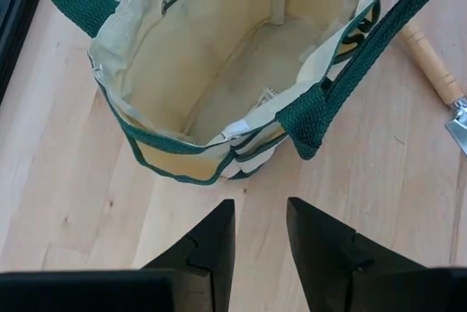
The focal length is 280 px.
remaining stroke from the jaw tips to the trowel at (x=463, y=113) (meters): 0.162
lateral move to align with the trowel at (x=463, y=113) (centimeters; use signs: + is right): 20.5
